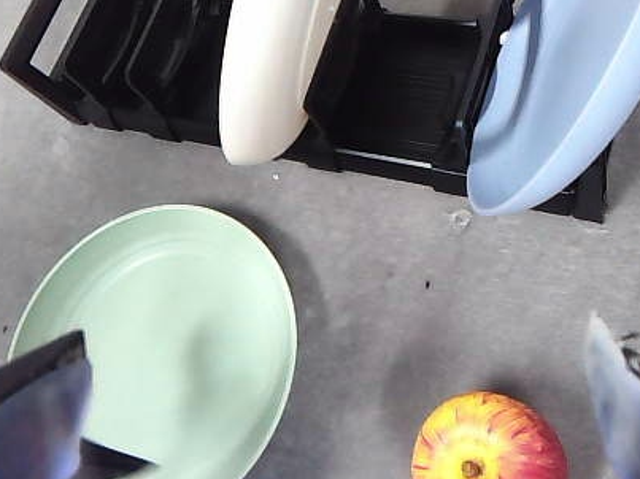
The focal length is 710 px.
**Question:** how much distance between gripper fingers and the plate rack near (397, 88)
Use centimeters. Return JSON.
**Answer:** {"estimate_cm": 35.3}

